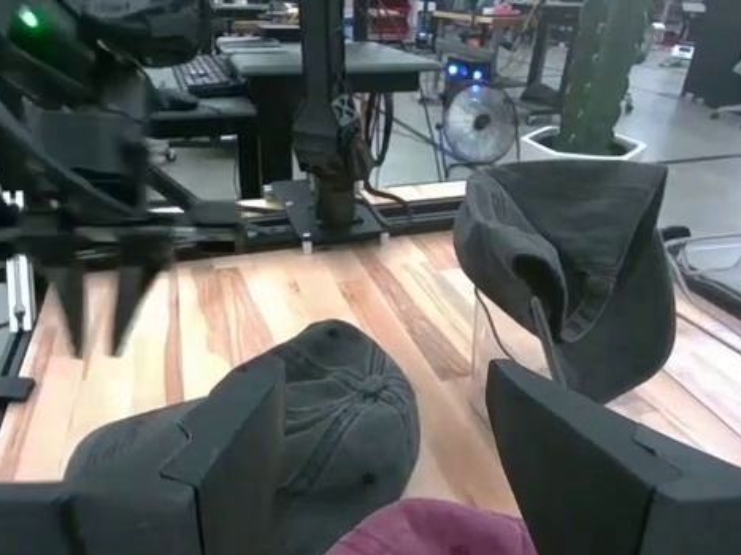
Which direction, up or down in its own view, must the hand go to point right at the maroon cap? Down.
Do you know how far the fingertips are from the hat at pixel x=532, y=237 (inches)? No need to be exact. 10 in.
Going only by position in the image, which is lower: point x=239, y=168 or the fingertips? The fingertips.
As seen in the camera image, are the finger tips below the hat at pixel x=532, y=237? Yes.
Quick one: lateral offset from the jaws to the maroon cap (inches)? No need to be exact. Right by 1 in.
